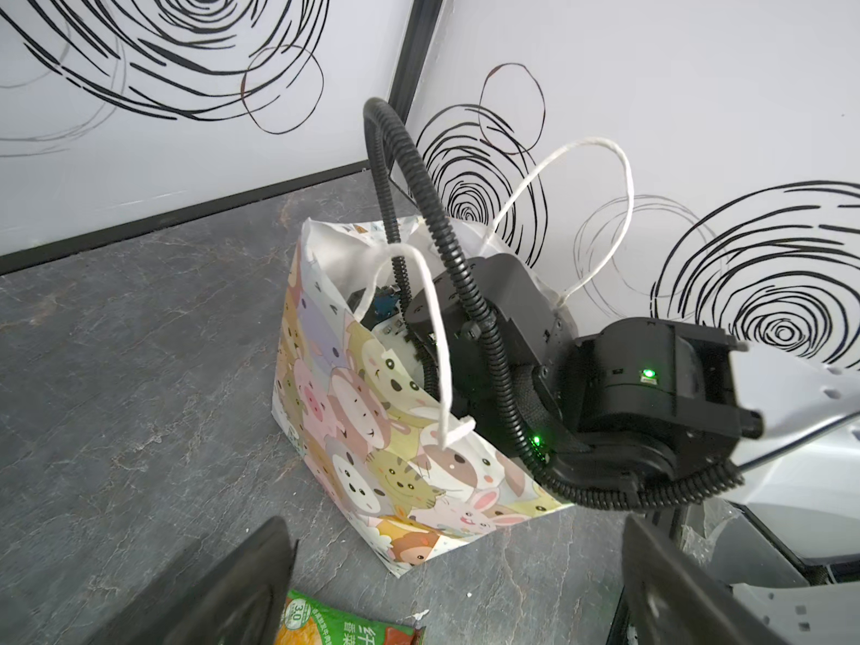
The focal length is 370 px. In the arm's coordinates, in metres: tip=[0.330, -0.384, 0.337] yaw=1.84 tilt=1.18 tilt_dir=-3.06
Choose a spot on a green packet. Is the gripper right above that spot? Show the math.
Green packet: at (314, 623)
Going straight down, the gripper lands at: (316, 599)
Gap right in the image ≈ 0.002 m
Gap up in the image ≈ -0.016 m
Image right, in the arm's axes = (cos(yaw), sin(yaw)) = (cos(1.84), sin(1.84)) = (-0.266, 0.964)
Image up, in the arm's axes = (-sin(yaw), cos(yaw)) = (-0.964, -0.266)
Move = gap right × image right + gap up × image up = 0.002 × (-0.266, 0.964) + (-0.016) × (-0.964, -0.266) = (0.015, 0.006) m
Goal = tip + move = (0.330, -0.384) + (0.015, 0.006) = (0.345, -0.378) m
Distance to move = √(0.015² + 0.006²) = 0.016 m
Lined up (within 0.02 m)? 0.016 < 0.02, so yes
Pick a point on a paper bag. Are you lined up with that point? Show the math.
Paper bag: at (424, 498)
Going straight down, the gripper lands at: (316, 599)
Gap right in the image ≈ 0.039 m
Gap up in the image ≈ 0.043 m
Image right, in the arm's axes = (cos(yaw), sin(yaw)) = (cos(1.84), sin(1.84)) = (-0.266, 0.964)
Image up, in the arm's axes = (-sin(yaw), cos(yaw)) = (-0.964, -0.266)
Move = gap right × image right + gap up × image up = 0.039 × (-0.266, 0.964) + 0.043 × (-0.964, -0.266) = (-0.052, 0.026) m
Goal = tip + move = (0.330, -0.384) + (-0.052, 0.026) = (0.278, -0.358) m
Distance to move = √((-0.052)² + 0.026²) = 0.058 m
Lined up (within 0.02 m)? 0.058 ≥ 0.02, so no
